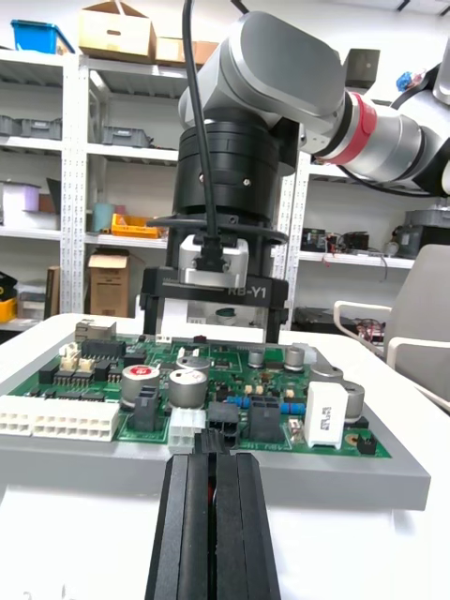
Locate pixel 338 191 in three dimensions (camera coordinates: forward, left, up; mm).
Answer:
(2902, -926, 847)

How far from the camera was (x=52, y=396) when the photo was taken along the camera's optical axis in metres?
0.18

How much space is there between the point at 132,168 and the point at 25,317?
1328 mm

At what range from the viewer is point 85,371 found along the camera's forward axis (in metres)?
0.22

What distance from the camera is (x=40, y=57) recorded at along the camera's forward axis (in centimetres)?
218.6

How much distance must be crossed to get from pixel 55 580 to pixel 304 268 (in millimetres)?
2928

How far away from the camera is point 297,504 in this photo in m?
0.15

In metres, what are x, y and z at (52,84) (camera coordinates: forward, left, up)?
(2.567, 1.191, 1.511)

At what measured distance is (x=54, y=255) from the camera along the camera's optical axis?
8.927 feet

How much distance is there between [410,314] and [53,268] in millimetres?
2047

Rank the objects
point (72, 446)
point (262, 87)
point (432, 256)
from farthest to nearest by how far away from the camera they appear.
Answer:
1. point (432, 256)
2. point (262, 87)
3. point (72, 446)

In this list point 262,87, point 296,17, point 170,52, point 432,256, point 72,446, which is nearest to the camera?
point 72,446

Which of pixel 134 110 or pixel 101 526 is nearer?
pixel 101 526

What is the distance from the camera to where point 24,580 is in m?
0.15

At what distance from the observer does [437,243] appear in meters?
2.58

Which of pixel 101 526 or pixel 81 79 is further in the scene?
pixel 81 79

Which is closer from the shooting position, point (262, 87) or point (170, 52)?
point (262, 87)

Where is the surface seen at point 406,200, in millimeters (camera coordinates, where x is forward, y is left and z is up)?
(2920, -1475, 788)

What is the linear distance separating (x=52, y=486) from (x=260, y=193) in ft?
0.76

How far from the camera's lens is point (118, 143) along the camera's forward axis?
229.4cm

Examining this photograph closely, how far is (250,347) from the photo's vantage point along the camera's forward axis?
299mm

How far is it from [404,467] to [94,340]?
19.5 centimetres

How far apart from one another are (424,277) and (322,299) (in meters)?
1.56
